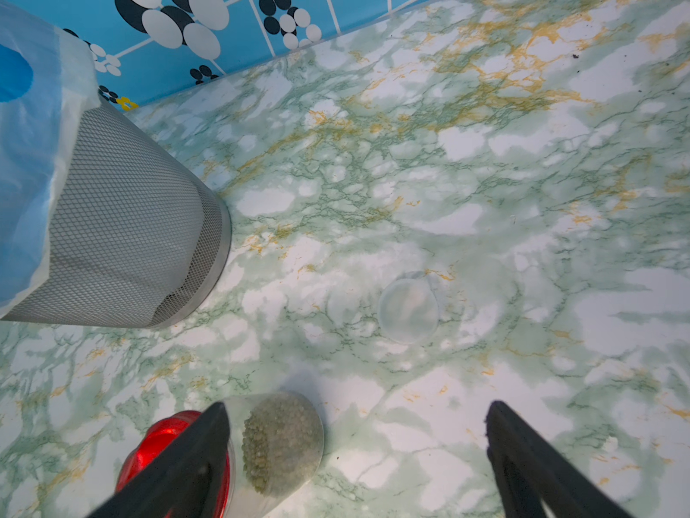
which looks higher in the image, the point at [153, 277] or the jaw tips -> the point at [153, 277]
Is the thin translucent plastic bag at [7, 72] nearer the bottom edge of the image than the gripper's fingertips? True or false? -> false
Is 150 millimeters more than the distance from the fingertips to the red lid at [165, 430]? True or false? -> true
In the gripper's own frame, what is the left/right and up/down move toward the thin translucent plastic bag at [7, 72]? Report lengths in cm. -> left 16.6 centimeters / up 9.8 centimeters
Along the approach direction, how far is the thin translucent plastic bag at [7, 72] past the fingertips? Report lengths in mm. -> 96 millimeters
